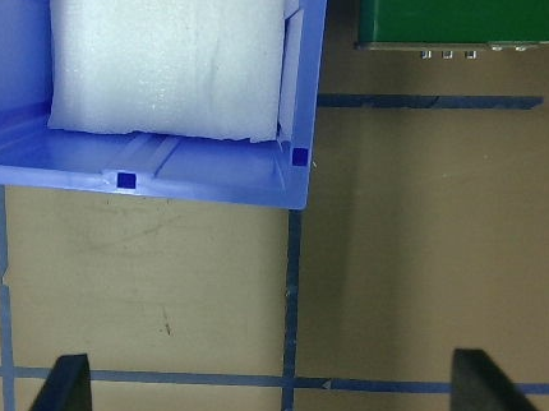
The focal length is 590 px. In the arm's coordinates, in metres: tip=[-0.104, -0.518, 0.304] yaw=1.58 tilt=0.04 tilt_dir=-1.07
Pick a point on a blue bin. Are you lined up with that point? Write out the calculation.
Blue bin: at (3, 143)
Where the gripper would land: (253, 175)
Offset right in the picture ≈ -0.155 m
Offset up in the picture ≈ 0.041 m
Picture right, in the arm's axes = (cos(yaw), sin(yaw)) = (cos(1.58), sin(1.58)) = (-0.009, 1.000)
Picture up, in the arm's axes = (-sin(yaw), cos(yaw)) = (-1.000, -0.009)
Move = offset right · picture right + offset up · picture up = -0.155 · (-0.009, 1.000) + 0.041 · (-1.000, -0.009) = (-0.040, -0.155) m
New position = tip + move = (-0.104, -0.518) + (-0.040, -0.155) = (-0.144, -0.673) m
Distance to move = √((-0.040)² + (-0.155)²) = 0.160 m
Lined up (within 0.02 m)? 0.160 ≥ 0.02, so no
